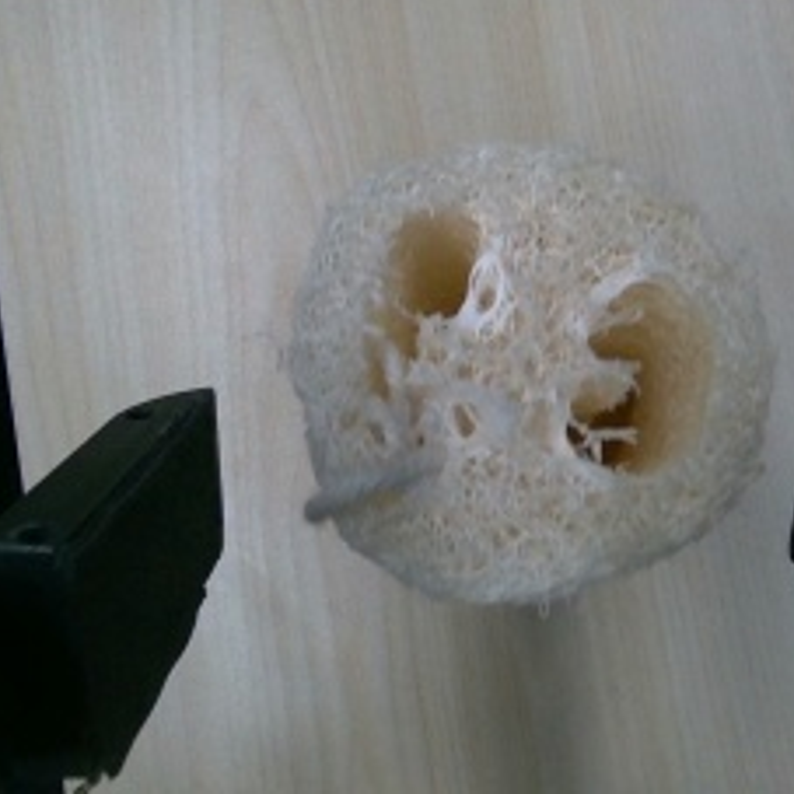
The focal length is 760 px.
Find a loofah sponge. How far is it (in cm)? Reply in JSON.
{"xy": [533, 358], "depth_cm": 9.3}
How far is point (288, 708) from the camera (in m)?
0.171
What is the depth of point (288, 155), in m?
0.179
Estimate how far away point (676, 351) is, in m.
0.094
